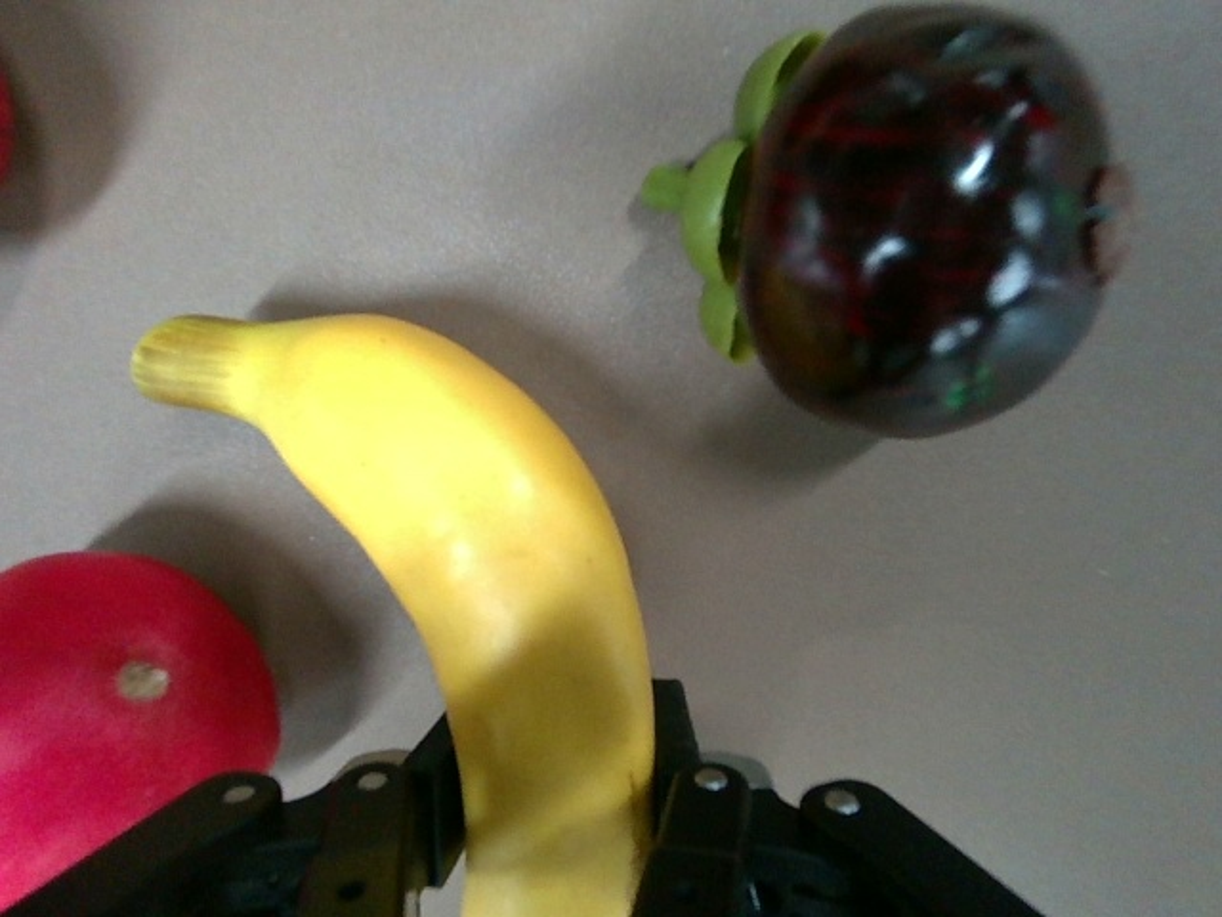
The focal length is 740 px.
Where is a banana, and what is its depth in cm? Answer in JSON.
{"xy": [478, 556], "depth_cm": 11.2}
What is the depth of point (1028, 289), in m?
0.097
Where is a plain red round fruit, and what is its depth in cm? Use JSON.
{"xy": [115, 707], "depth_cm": 12.9}
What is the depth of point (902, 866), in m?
0.095
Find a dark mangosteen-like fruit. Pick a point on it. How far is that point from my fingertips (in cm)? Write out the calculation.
Where the fingertips would meet: pixel (570, 746), depth ≈ 16.4 cm
Dark mangosteen-like fruit: pixel (927, 213), depth ≈ 9.4 cm
Ahead = object depth - fingertip depth = 9.4 - 16.4 = -7.0 cm
Right of the fingertips ≈ 5.0 cm
Down from the fingertips ≈ -9.5 cm
Straight-line distance = √(ahead² + right² + down²) = √((-7.0)² + 5.0² + (-9.5)²) = 12.8 cm
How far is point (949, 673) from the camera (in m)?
0.170
